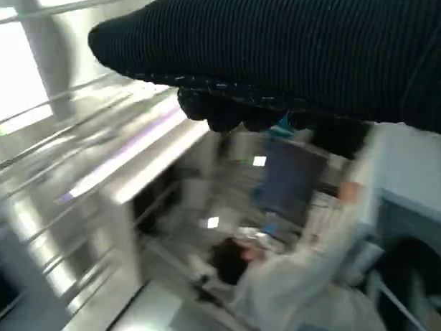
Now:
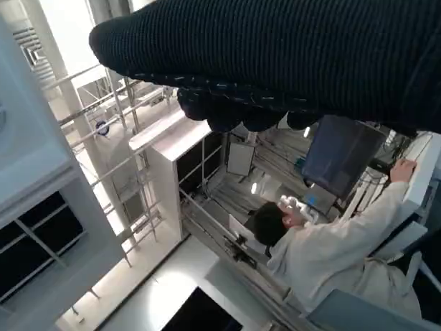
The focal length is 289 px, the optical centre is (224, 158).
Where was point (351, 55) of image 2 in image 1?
on the gripper
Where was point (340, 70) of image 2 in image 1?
on the gripper
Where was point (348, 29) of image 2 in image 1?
on the gripper
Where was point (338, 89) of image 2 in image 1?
on the gripper
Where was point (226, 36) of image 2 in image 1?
on the gripper
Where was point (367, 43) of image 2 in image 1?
on the gripper
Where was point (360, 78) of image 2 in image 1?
on the gripper
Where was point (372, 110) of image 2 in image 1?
on the gripper
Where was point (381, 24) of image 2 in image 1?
on the gripper
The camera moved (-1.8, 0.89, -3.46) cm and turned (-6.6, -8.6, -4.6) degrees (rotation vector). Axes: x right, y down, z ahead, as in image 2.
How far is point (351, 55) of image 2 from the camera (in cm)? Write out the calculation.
Match in image 1: it moves with the camera, so can't triangulate
Depth by eye ≈ 5.8 cm
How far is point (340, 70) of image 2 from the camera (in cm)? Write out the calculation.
Match in image 1: it moves with the camera, so can't triangulate
Depth by eye ≈ 6.0 cm
